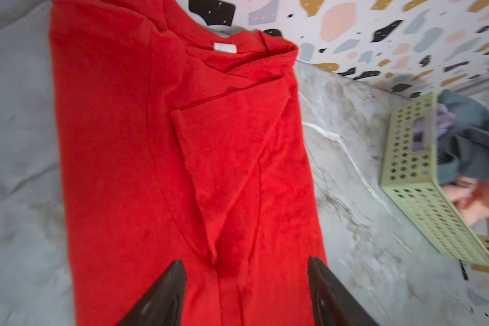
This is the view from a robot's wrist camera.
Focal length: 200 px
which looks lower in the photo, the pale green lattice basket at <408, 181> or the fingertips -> the fingertips
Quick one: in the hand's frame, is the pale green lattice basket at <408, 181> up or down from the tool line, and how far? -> 0.081 m down
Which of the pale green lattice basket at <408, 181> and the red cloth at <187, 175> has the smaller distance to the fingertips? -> the red cloth
